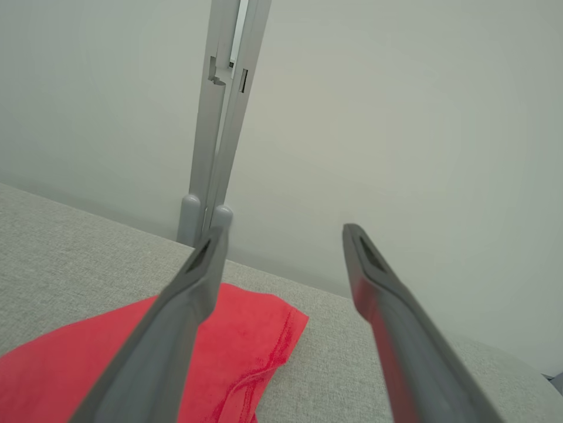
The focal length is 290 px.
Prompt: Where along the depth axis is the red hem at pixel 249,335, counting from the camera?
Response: 25.5 cm.

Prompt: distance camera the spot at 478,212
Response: 52.2 cm.

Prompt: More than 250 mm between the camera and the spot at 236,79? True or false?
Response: True.

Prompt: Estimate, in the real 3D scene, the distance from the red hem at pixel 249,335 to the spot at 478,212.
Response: 47.7 cm.

